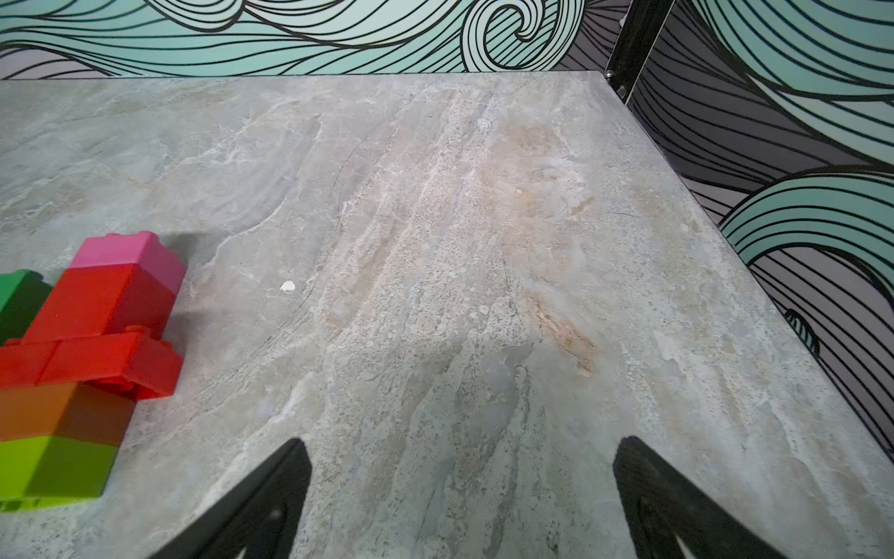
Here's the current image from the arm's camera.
The lateral correction needed for the red group at pixel x=97, y=338 is to the left.
Along where the gripper points, the separation between its tips and the red group at pixel x=97, y=338 is 2 inches.
